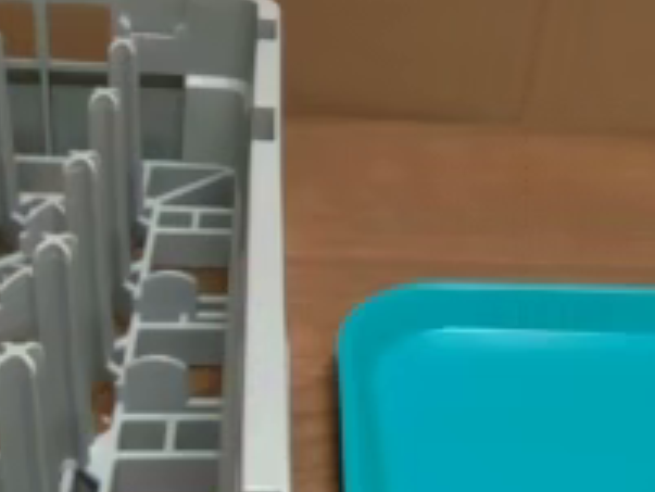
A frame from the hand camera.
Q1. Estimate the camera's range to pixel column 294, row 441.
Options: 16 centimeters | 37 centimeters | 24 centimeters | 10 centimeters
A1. 37 centimeters

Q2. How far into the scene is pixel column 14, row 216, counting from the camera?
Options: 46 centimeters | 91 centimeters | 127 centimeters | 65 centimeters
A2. 46 centimeters

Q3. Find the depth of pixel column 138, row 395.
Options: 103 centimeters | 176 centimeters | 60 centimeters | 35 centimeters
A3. 35 centimeters

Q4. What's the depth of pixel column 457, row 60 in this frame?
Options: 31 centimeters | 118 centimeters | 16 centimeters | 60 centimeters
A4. 60 centimeters

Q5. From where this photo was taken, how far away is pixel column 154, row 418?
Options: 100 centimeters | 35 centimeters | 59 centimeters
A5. 35 centimeters

